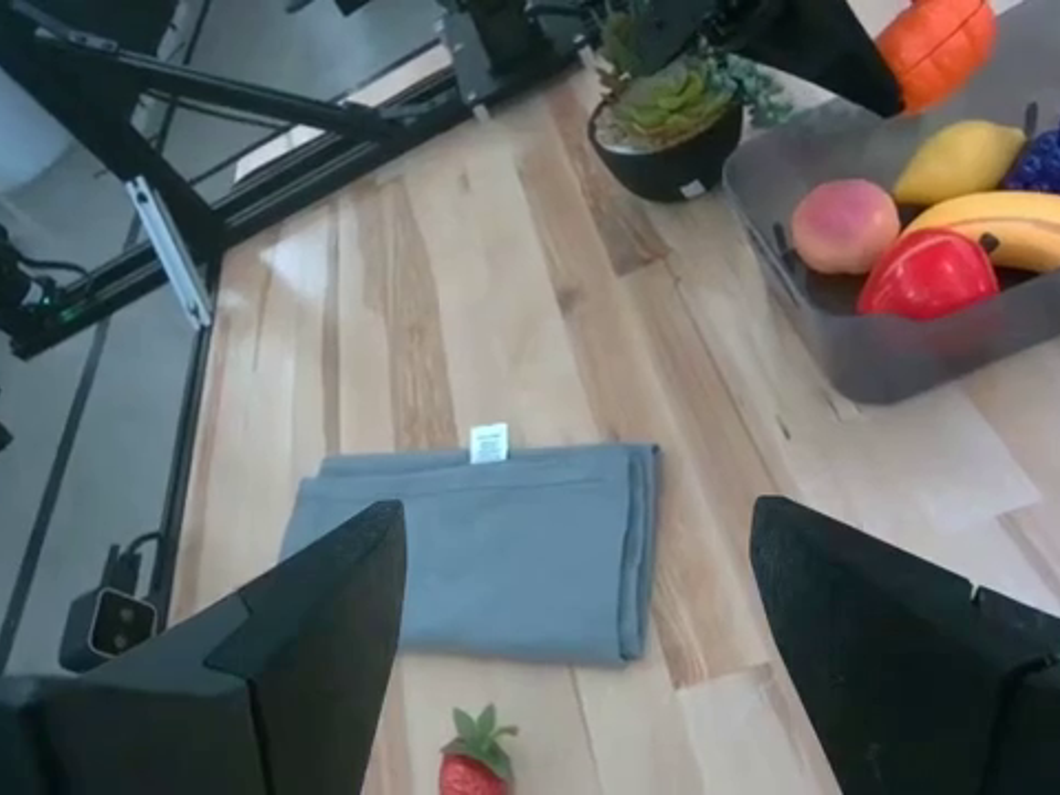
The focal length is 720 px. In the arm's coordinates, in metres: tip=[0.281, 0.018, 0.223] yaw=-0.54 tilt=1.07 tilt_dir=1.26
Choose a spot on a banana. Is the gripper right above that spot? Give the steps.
Banana: at (1052, 230)
Going straight down, the gripper lands at: (781, 792)
Offset right in the picture ≈ 0.174 m
Offset up in the picture ≈ 0.210 m
Picture right, in the arm's axes = (cos(yaw), sin(yaw)) = (cos(-0.54), sin(-0.54)) = (0.858, -0.514)
Picture up, in the arm's axes = (-sin(yaw), cos(yaw)) = (0.514, 0.858)
Move = offset right × picture right + offset up × picture up = 0.174 × (0.858, -0.514) + 0.210 × (0.514, 0.858) = (0.257, 0.091) m
Target = tip + move = (0.281, 0.018) + (0.257, 0.091) = (0.538, 0.109) m
Distance to move = √(0.257² + 0.091²) = 0.273 m
Lined up (within 0.02 m)? 0.273 ≥ 0.02, so no
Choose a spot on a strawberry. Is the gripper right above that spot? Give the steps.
Strawberry: at (473, 754)
Going straight down, the gripper lands at: (781, 792)
Offset right in the picture ≈ -0.123 m
Offset up in the picture ≈ 0.019 m
Picture right, in the arm's axes = (cos(yaw), sin(yaw)) = (cos(-0.54), sin(-0.54)) = (0.858, -0.514)
Picture up, in the arm's axes = (-sin(yaw), cos(yaw)) = (0.514, 0.858)
Move = offset right × picture right + offset up × picture up = -0.123 × (0.858, -0.514) + 0.019 × (0.514, 0.858) = (-0.096, 0.080) m
Target = tip + move = (0.281, 0.018) + (-0.096, 0.080) = (0.185, 0.098) m
Distance to move = √((-0.096)² + 0.080²) = 0.125 m
Lined up (within 0.02 m)? 0.125 ≥ 0.02, so no
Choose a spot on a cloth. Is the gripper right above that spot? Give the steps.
Cloth: at (533, 526)
Going straight down, the gripper lands at: (781, 792)
Offset right in the picture ≈ -0.099 m
Offset up in the picture ≈ 0.133 m
Picture right, in the arm's axes = (cos(yaw), sin(yaw)) = (cos(-0.54), sin(-0.54)) = (0.858, -0.514)
Picture up, in the arm's axes = (-sin(yaw), cos(yaw)) = (0.514, 0.858)
Move = offset right × picture right + offset up × picture up = -0.099 × (0.858, -0.514) + 0.133 × (0.514, 0.858) = (-0.017, 0.165) m
Target = tip + move = (0.281, 0.018) + (-0.017, 0.165) = (0.264, 0.183) m
Distance to move = √((-0.017)² + 0.165²) = 0.166 m
Lined up (within 0.02 m)? 0.166 ≥ 0.02, so no
